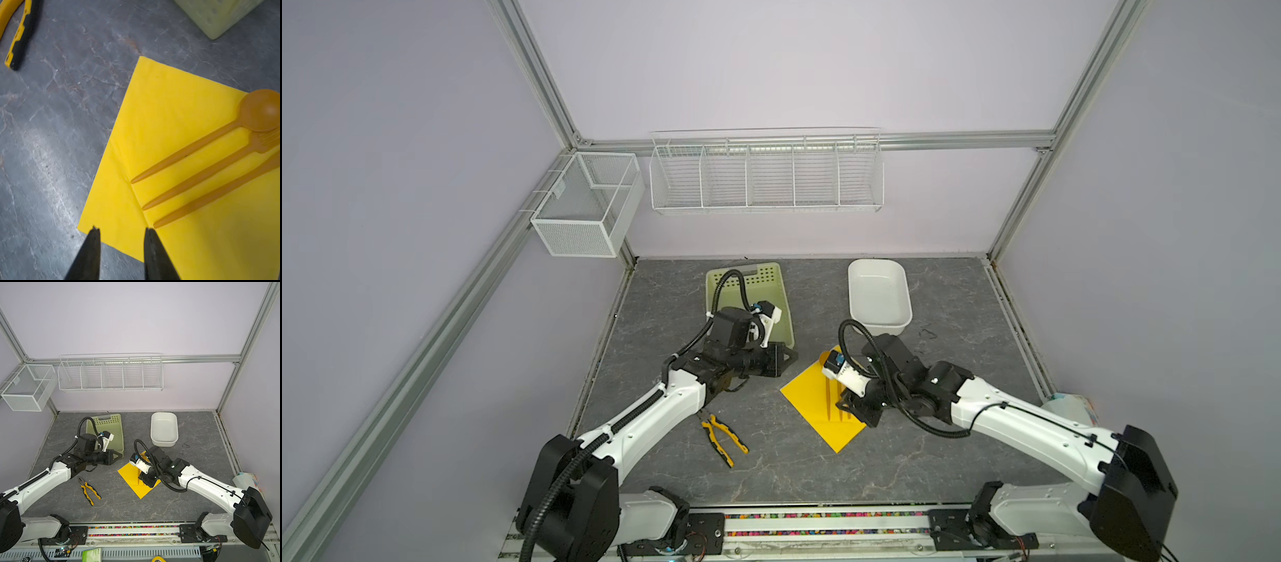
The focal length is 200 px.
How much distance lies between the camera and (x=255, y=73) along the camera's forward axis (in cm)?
24.0

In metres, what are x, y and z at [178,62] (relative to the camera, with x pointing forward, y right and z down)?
(0.241, 0.045, -0.089)

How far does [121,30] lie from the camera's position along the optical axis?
0.806 ft

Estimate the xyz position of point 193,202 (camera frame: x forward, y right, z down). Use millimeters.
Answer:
(219, 55, 61)

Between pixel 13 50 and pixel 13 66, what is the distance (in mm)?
18

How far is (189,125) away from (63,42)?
186 mm

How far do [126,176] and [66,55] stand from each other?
161mm

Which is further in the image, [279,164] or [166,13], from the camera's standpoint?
[166,13]

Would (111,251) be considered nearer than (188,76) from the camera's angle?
Yes

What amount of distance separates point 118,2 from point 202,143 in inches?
7.88

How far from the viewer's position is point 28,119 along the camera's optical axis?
0.230 metres

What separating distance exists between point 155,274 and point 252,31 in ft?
0.903

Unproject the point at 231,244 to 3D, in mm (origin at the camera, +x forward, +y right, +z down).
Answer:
(216, 91, 98)

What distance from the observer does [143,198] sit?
21.9 cm

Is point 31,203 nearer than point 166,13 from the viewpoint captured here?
Yes

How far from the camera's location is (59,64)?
239mm

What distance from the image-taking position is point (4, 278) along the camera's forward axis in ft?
0.685

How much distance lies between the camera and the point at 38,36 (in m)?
0.243

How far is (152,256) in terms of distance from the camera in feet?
0.254

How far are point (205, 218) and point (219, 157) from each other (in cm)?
6.2

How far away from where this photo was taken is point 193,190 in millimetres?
221
